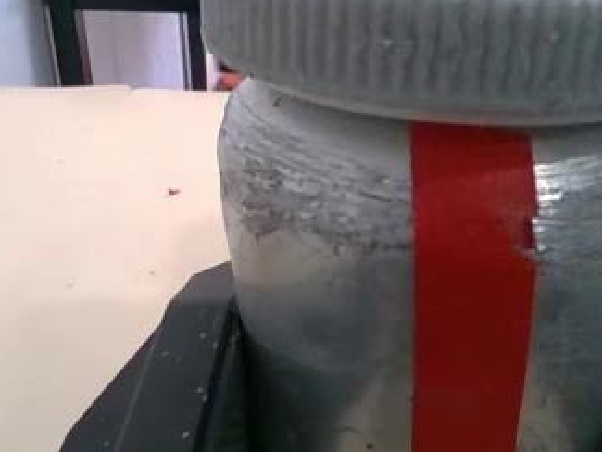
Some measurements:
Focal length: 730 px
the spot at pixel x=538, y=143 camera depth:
6 cm.
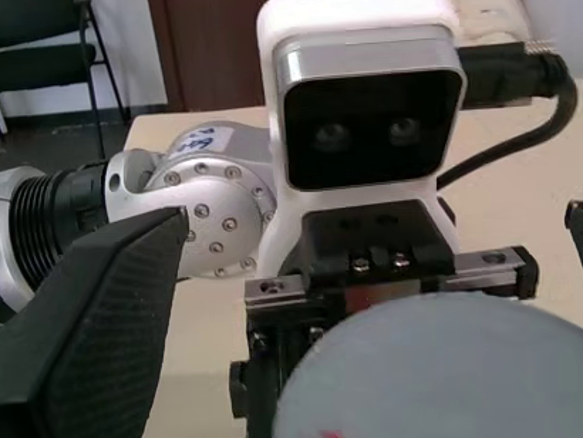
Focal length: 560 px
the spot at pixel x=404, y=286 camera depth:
14 cm.
